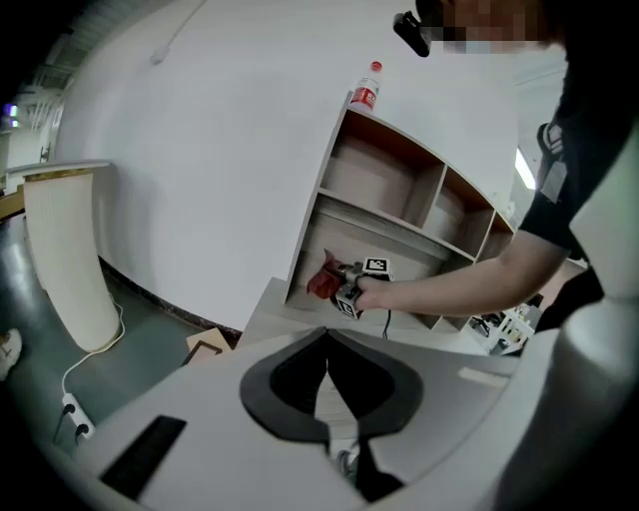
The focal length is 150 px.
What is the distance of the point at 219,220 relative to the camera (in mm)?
466

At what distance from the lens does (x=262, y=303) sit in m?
0.410

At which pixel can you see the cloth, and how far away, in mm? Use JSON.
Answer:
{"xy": [324, 281], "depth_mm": 416}

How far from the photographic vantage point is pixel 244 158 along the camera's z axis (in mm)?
405

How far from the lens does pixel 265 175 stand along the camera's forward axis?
1.404ft

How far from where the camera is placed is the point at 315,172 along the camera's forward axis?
17.04 inches

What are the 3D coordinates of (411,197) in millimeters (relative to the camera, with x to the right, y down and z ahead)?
(306, -199, 453)

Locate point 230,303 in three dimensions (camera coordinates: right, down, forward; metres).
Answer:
(-0.404, 0.215, 0.584)

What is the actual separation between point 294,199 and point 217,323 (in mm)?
697

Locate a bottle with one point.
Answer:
(366, 88)

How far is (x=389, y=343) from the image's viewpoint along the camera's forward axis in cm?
7.6

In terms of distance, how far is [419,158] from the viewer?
359mm

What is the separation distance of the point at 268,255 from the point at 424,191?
56.0cm

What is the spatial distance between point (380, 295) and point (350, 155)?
1.391 ft

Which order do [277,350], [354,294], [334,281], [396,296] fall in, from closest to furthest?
[277,350]
[396,296]
[354,294]
[334,281]

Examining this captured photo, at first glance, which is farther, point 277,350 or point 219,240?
point 219,240

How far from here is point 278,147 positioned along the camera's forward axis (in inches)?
15.77

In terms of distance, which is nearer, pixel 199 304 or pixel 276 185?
pixel 276 185

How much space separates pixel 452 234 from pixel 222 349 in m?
1.119
